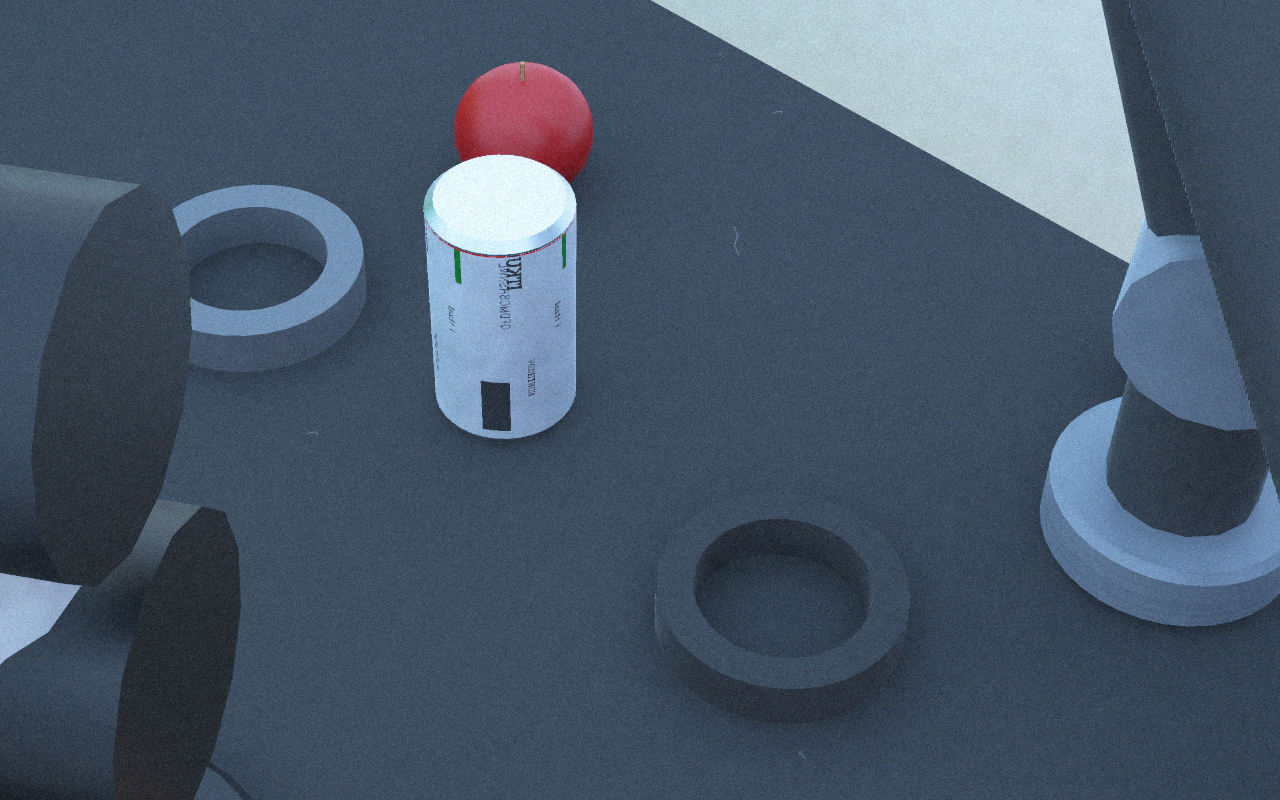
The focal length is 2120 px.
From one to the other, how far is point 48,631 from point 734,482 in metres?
0.415

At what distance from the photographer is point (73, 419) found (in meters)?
0.540

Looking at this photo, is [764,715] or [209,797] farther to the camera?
[764,715]

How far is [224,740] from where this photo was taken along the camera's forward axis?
33.86 inches

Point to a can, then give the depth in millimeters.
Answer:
(502, 295), 911 millimeters

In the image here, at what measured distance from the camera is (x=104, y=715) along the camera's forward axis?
608 millimetres

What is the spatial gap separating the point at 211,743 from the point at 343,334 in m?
0.356

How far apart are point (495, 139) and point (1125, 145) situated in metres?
0.614

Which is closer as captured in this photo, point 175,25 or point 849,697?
point 849,697

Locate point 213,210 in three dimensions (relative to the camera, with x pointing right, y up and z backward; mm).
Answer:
(-212, 94, -1054)

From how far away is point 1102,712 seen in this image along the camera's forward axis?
2.887ft

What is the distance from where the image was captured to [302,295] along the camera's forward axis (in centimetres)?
101.2

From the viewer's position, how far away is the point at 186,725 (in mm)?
672

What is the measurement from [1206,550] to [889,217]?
27.9cm

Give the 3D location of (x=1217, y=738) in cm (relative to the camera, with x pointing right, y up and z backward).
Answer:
(23.8, -13.9, -87.2)

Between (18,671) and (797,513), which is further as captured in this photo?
(797,513)

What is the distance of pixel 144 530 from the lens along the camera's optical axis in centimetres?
63.2

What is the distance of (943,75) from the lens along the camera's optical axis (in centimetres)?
159.3
